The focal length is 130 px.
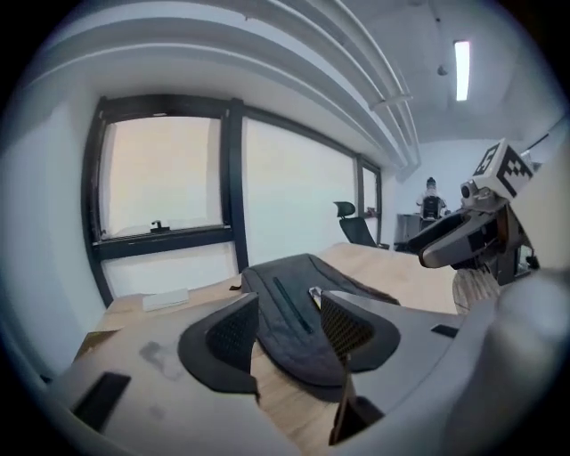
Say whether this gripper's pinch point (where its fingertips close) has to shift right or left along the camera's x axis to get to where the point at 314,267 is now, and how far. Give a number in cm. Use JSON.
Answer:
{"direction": "right", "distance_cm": 8.7}

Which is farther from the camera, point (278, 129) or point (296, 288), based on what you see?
point (278, 129)

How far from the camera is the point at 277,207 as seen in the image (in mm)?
1007

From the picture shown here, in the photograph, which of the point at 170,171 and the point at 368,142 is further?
the point at 368,142

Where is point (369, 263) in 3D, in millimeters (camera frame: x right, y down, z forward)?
(408, 178, 605)

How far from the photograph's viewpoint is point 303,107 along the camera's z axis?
78.0 cm

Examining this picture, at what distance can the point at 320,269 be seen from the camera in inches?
17.86

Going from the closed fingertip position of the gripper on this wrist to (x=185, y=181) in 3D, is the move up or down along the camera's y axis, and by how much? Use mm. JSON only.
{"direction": "up", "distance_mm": 323}

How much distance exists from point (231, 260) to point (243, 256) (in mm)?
96

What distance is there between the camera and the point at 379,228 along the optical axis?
2.293 meters

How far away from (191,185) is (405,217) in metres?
3.298

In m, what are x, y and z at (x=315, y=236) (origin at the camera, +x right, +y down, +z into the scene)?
(0.269, 0.083, 1.278)

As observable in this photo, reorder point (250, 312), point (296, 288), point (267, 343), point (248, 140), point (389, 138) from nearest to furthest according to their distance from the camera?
point (250, 312) → point (267, 343) → point (296, 288) → point (248, 140) → point (389, 138)

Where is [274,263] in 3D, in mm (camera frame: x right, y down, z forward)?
(-42, 113, 420)

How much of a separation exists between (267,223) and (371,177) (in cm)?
208.3

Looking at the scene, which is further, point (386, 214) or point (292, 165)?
point (386, 214)

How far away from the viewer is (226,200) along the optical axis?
0.738 m

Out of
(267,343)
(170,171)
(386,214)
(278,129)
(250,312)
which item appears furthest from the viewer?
(386,214)

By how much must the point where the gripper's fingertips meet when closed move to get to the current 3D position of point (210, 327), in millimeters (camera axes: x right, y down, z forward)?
(-43, -9, -63)

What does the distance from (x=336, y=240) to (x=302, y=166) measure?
2.905 feet

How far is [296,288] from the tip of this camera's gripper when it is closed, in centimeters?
24.4

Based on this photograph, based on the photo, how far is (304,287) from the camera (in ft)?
1.109

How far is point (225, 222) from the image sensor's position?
2.501 feet

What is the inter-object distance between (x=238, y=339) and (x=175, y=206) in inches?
33.67

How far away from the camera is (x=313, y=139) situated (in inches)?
46.05

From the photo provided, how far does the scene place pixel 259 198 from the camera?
3.016ft

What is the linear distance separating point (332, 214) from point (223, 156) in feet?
3.762
